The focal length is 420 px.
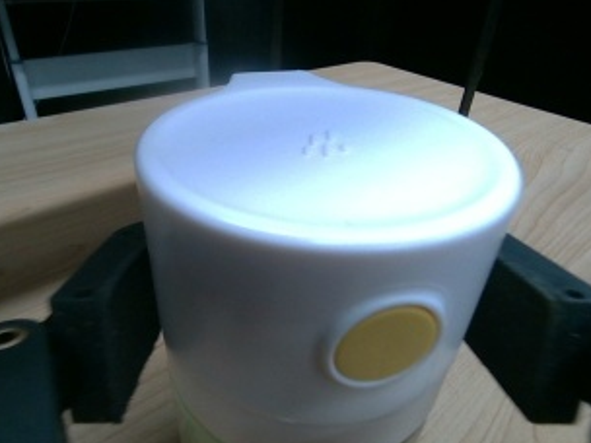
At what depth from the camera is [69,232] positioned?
0.23 m

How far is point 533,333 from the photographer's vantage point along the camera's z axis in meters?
0.07

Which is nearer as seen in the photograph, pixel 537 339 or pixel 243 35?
pixel 537 339

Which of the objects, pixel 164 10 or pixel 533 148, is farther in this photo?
pixel 164 10

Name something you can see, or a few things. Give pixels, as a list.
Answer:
- lid [327, 185]

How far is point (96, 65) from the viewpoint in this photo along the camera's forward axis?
137.4cm

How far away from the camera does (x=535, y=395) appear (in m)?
0.07

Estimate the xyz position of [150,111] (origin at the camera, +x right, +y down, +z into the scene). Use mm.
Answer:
(-128, -97, 361)

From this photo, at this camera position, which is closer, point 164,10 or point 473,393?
point 473,393

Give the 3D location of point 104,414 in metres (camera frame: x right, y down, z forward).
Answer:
(-0.033, 0.033, 0.069)

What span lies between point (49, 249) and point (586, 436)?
276mm

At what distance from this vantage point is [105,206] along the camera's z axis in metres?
0.25

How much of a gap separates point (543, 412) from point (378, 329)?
1.53 inches

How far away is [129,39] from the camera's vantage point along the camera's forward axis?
144.4 centimetres

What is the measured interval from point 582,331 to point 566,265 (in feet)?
0.84

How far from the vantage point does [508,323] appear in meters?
0.08

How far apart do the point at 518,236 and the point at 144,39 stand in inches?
58.91

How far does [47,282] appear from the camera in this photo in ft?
0.76
